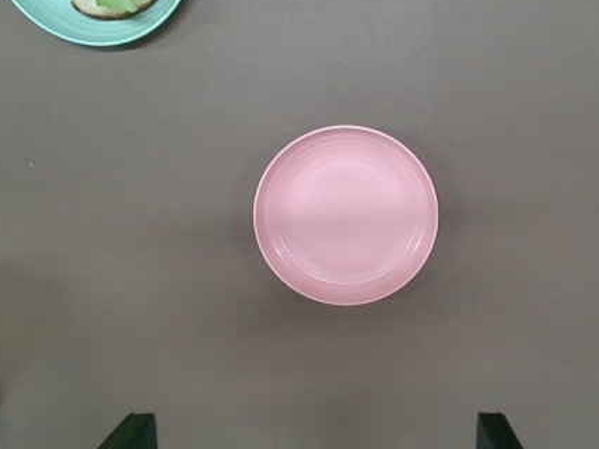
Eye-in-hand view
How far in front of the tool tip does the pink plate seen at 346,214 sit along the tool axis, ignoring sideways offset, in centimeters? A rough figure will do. 44
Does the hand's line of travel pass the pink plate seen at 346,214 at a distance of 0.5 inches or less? No
